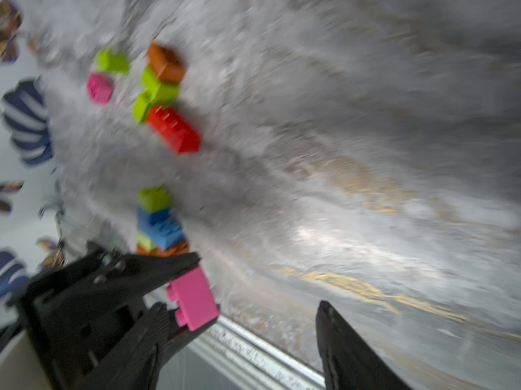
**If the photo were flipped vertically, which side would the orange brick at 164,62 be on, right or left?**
left

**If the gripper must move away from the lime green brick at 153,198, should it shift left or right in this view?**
right

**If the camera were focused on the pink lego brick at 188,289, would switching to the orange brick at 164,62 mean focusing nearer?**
no

